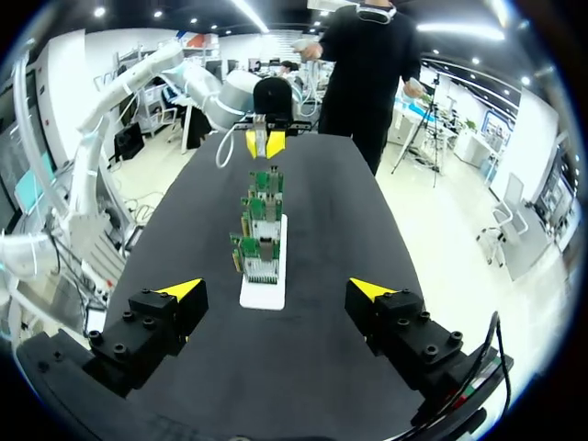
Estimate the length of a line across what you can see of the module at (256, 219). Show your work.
True span ≈ 19.5 cm
Edges: (253, 282), (259, 171)
Span in the image = √((259 - 253)² + (282 - 171)²) = 111 px
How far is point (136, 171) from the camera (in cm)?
211.3
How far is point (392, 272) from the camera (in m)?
0.357
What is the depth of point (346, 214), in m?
0.479
